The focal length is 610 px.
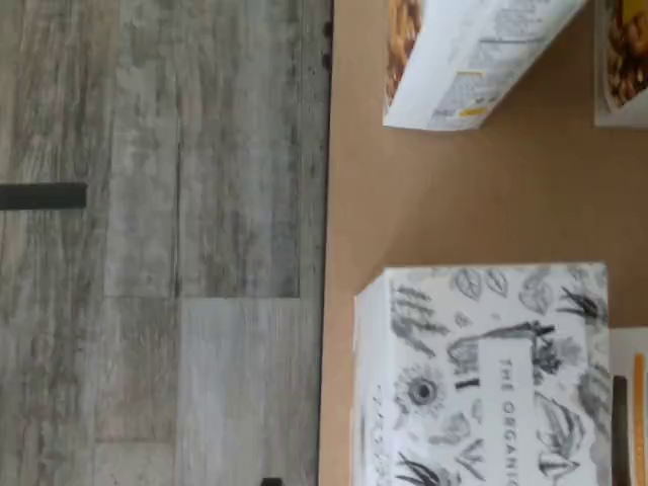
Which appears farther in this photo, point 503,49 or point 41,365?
point 41,365

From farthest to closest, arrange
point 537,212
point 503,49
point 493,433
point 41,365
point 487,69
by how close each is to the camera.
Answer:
point 41,365 > point 537,212 > point 487,69 > point 503,49 > point 493,433

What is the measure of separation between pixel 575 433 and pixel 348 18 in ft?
0.956

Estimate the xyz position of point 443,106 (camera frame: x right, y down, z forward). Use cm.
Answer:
(5.9, -7.8, 32.4)

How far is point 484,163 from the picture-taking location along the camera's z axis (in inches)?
14.40

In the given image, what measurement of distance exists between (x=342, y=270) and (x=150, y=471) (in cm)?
19.3

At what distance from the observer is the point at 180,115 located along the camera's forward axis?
1.446 feet

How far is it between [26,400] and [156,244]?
0.134m

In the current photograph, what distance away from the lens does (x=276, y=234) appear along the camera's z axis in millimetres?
433

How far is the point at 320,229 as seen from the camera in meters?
0.435

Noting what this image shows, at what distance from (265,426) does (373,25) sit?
0.884ft

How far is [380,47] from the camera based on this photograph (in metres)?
0.373

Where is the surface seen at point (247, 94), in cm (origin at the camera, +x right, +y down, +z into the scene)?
(-6.2, -11.6, 44.4)

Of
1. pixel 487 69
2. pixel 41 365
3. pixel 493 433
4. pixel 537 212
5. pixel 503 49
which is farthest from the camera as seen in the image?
pixel 41 365

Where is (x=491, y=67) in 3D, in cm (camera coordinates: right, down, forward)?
(7.0, -8.3, 27.2)

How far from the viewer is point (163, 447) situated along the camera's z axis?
0.412 m

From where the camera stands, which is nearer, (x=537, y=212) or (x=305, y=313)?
(x=537, y=212)

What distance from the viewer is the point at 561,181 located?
36.6 centimetres

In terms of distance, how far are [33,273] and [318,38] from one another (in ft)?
0.859

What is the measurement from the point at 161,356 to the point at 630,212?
31.4 cm

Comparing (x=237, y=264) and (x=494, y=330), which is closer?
(x=494, y=330)

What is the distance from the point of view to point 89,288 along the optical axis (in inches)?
16.65

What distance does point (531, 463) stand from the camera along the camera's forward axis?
0.536 feet
